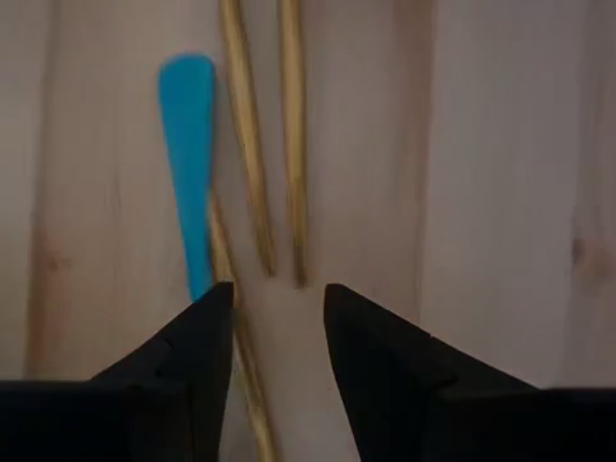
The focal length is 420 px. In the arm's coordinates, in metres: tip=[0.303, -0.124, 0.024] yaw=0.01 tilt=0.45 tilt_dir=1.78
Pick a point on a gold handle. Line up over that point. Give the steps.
Gold handle: at (250, 377)
Going straight down, the gripper lands at: (287, 299)
Error right in the picture ≈ -0.013 m
Error up in the picture ≈ -0.026 m
Picture right, in the arm's axes = (cos(yaw), sin(yaw)) = (cos(0.01), sin(0.01)) = (1.000, 0.010)
Picture up, in the arm's axes = (-sin(yaw), cos(yaw)) = (-0.010, 1.000)
Move = error right × picture right + error up × picture up = -0.013 × (1.000, 0.010) + (-0.026) × (-0.010, 1.000) = (-0.013, -0.026) m
Target = tip + move = (0.303, -0.124) + (-0.013, -0.026) = (0.290, -0.150) m
Distance to move = √((-0.013)² + (-0.026)²) = 0.029 m
Lined up already (within 0.02 m)? 0.029 ≥ 0.02, so no
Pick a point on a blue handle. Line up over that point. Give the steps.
Blue handle: at (188, 168)
Going straight down, the gripper lands at: (287, 299)
Error right in the picture ≈ -0.034 m
Error up in the picture ≈ 0.044 m
Picture right, in the arm's axes = (cos(yaw), sin(yaw)) = (cos(0.01), sin(0.01)) = (1.000, 0.010)
Picture up, in the arm's axes = (-sin(yaw), cos(yaw)) = (-0.010, 1.000)
Move = error right × picture right + error up × picture up = -0.034 × (1.000, 0.010) + 0.044 × (-0.010, 1.000) = (-0.034, 0.044) m
Target = tip + move = (0.303, -0.124) + (-0.034, 0.044) = (0.269, -0.080) m
Distance to move = √((-0.034)² + 0.044²) = 0.056 m
Lined up already (within 0.02 m)? 0.056 ≥ 0.02, so no
